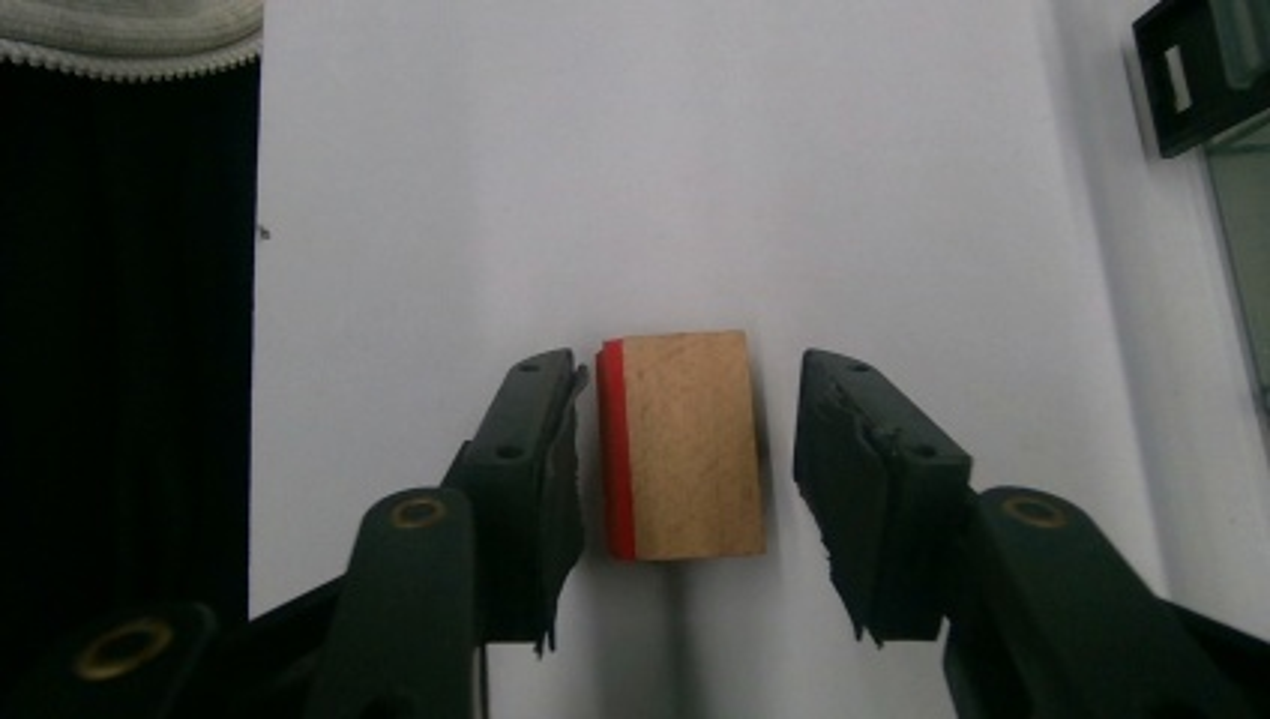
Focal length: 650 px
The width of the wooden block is 0.023 m.
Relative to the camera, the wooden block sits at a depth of 0.104 m.
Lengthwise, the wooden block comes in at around 0.034 m.
